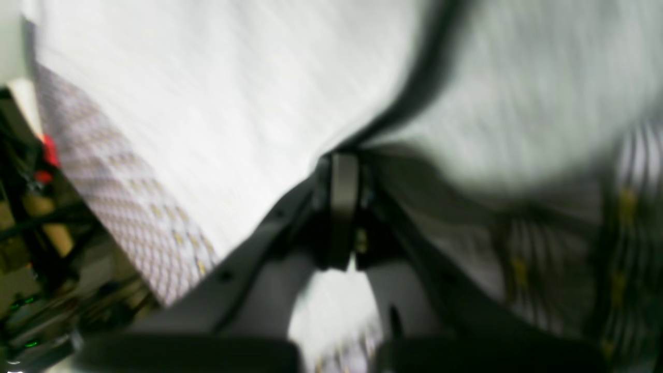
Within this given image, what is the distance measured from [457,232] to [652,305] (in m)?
0.059

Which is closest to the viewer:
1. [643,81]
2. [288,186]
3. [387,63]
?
[643,81]

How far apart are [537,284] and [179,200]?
0.853 feet

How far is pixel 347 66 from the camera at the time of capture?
10.6 centimetres

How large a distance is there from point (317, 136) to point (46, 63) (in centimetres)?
40.0

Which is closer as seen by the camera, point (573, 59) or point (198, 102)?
point (573, 59)

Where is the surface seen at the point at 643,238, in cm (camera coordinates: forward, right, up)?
(8.0, 8.9, -1.4)

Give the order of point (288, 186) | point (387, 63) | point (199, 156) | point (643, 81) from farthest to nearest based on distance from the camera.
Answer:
point (199, 156)
point (288, 186)
point (387, 63)
point (643, 81)

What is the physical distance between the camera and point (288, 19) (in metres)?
0.112

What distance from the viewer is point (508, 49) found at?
0.079 meters

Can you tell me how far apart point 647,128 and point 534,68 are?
31 mm

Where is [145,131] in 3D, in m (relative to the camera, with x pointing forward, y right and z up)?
(0.233, -0.160, 0.048)

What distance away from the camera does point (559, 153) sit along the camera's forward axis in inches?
3.22

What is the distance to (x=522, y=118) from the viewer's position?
0.083 metres

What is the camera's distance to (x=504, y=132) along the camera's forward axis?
8.7 centimetres

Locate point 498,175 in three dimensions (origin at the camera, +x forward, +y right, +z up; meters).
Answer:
(0.094, 0.054, 0.005)

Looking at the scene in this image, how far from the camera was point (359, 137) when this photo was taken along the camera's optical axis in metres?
0.116

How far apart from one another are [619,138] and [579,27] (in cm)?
3.1

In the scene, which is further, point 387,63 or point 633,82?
point 387,63

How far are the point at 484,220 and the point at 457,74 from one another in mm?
52

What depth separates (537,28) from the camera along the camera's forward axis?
7.3 cm

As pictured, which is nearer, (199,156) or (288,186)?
(288,186)

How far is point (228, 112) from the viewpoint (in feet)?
0.518
